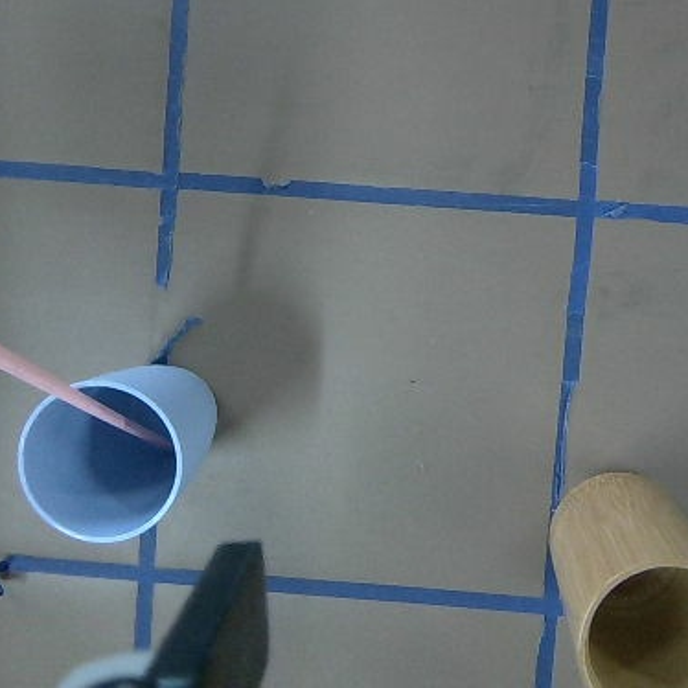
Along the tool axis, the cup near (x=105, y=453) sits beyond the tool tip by 31 centimeters.
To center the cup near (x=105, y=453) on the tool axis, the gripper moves 21 centimeters to the left and 9 centimeters down.
